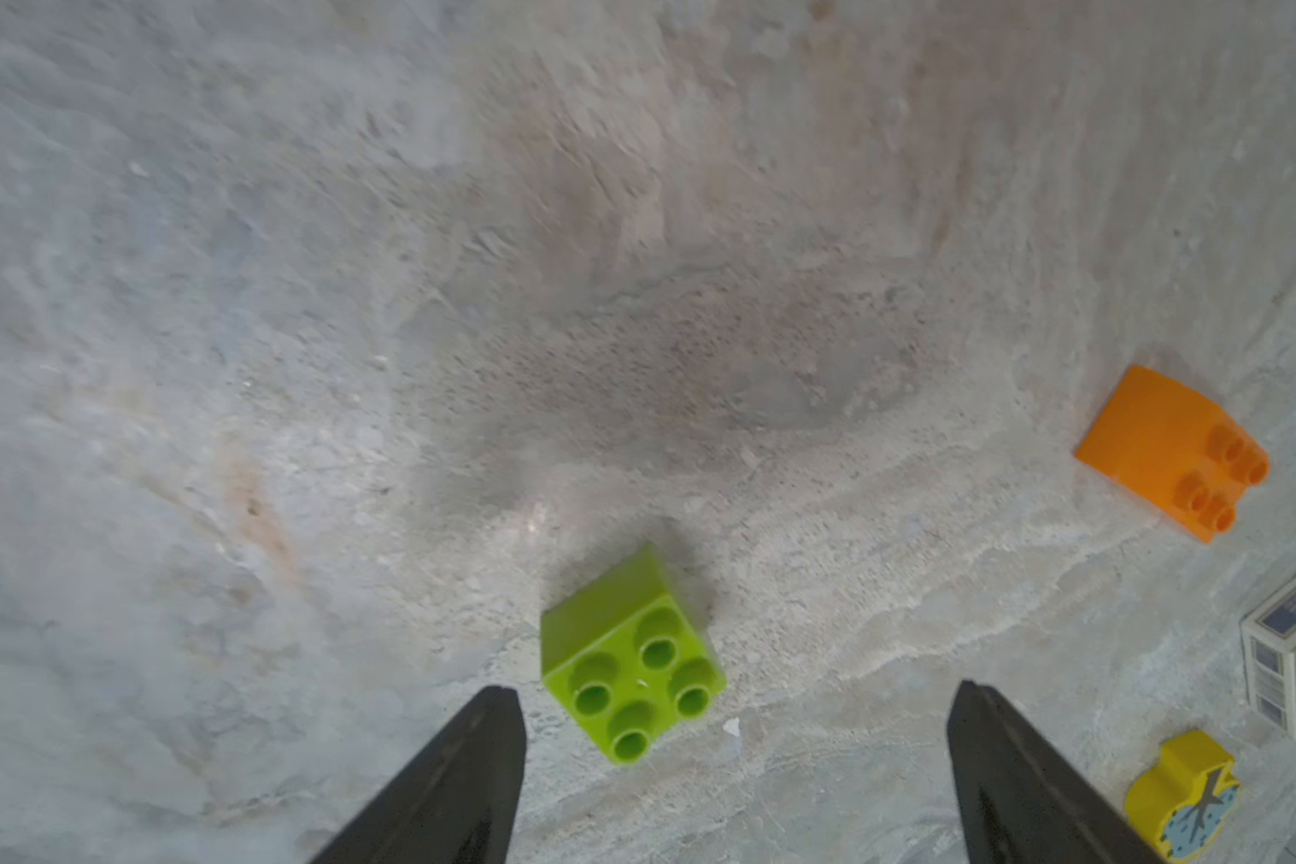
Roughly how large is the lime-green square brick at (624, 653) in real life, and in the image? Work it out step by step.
Physical span ≈ 3.7 cm
Endpoints: (582, 590), (672, 725)
Apparent span = sqrt((672 - 582)^2 + (725 - 590)^2) = 162 px
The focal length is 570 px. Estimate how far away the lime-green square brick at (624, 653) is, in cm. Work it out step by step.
Distance from the camera = focal length * physical span / apparent span = 570 * 3.7 / 162 = 13.0 cm
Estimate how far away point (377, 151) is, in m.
0.10
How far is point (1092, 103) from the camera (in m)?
0.14
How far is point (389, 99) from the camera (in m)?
0.10
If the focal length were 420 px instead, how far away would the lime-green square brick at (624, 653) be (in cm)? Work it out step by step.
Distance from the camera = focal length * physical span / apparent span = 420 * 3.7 / 162 = 9.6 cm
